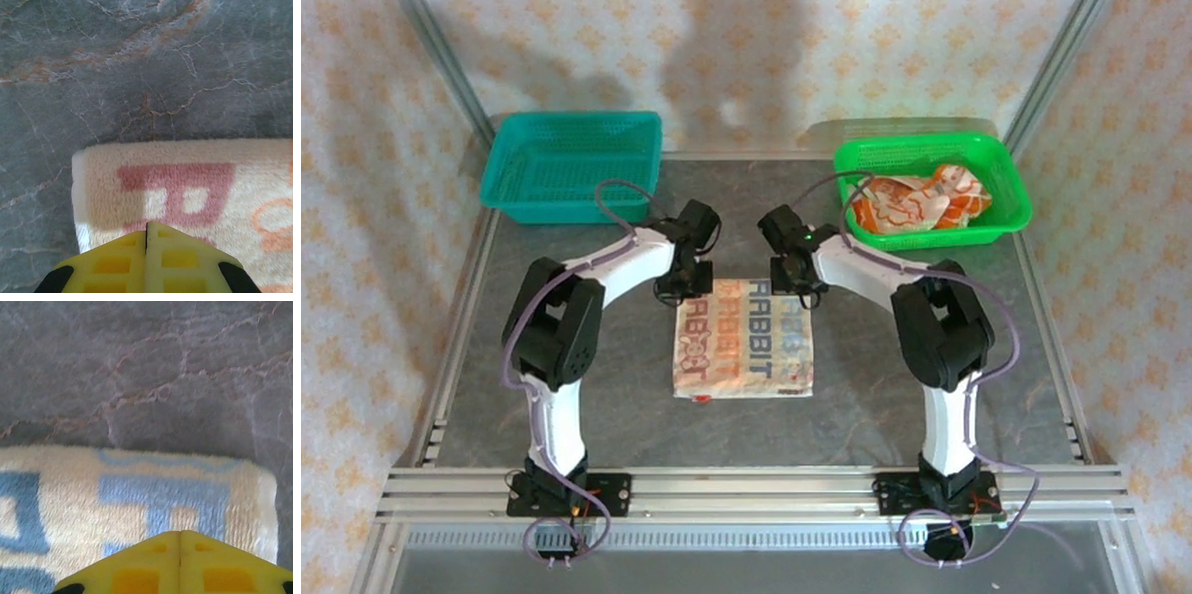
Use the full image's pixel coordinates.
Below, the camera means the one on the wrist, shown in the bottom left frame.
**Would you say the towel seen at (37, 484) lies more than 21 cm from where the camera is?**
no

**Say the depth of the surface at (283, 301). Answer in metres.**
0.111

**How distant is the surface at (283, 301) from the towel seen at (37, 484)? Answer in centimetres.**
10.9

